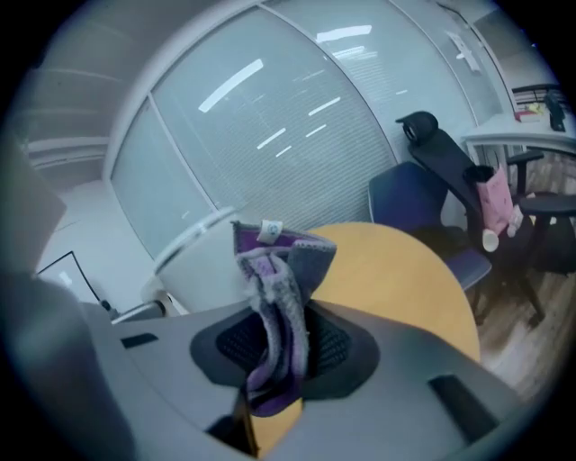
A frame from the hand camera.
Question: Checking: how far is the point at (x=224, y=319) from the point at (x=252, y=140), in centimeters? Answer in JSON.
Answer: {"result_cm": 81.5}

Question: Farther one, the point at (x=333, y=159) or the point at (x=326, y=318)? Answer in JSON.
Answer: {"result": "point at (x=333, y=159)"}

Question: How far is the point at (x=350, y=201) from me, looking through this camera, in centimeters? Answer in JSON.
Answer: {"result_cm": 71.8}

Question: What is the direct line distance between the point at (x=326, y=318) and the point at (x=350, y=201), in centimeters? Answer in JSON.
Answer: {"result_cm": 75.7}

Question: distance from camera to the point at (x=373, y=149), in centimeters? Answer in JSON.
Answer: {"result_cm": 60.5}

